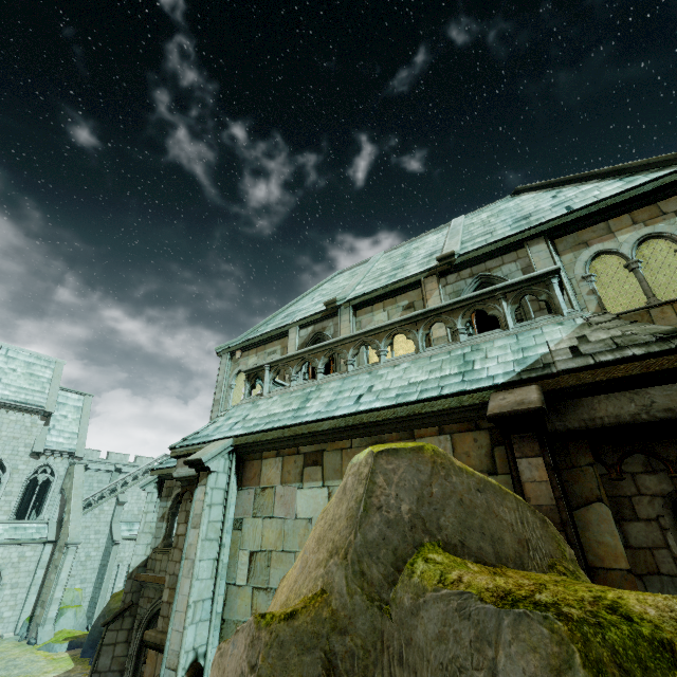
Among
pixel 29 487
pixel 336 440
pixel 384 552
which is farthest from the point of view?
pixel 29 487

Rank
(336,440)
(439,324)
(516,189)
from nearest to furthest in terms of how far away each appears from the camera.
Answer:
(336,440), (439,324), (516,189)

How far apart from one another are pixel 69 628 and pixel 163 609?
2562cm

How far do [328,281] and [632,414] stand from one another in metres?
16.6

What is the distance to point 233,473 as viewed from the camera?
8.24m

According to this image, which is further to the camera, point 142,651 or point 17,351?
point 17,351

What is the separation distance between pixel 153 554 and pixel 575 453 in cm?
1399

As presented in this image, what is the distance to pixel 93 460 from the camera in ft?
112

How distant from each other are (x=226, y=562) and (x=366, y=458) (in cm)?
573

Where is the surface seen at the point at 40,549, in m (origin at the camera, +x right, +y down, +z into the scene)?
(-23.38, 16.57, 26.58)

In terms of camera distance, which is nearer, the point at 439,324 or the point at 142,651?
the point at 439,324

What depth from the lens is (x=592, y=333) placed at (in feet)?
18.2

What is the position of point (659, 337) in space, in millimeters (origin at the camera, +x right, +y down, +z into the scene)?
(4479, -7, 4723)

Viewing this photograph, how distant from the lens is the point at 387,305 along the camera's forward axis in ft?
39.6

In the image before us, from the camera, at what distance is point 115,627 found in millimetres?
11344

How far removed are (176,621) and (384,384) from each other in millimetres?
6336

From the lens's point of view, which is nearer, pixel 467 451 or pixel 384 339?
pixel 467 451

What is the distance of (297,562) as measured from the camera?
14.6ft

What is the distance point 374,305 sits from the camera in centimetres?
1241

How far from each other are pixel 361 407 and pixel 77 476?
33.1m

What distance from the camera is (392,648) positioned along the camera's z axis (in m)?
2.71

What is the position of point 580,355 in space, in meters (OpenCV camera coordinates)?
(3.69, 0.27, 5.17)

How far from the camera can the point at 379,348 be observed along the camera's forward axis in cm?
866
